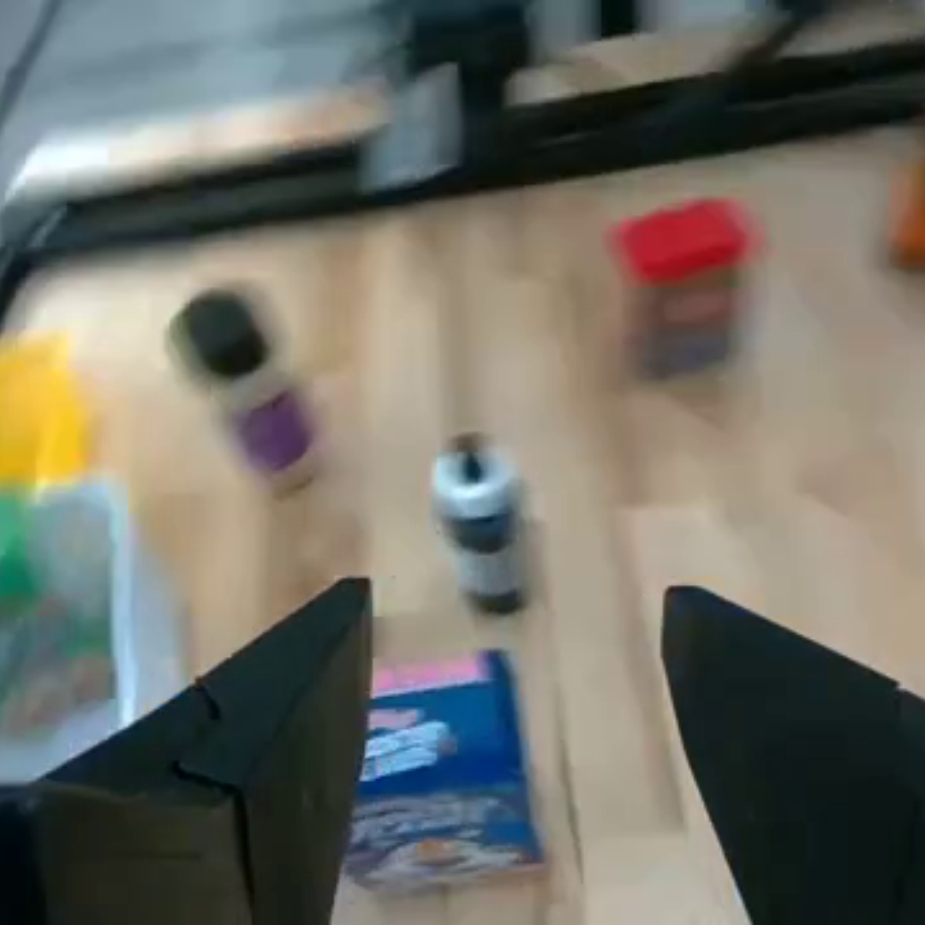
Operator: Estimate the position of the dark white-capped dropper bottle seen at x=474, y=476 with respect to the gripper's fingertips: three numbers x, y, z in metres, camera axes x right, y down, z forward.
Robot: (0.002, -0.017, 0.220)
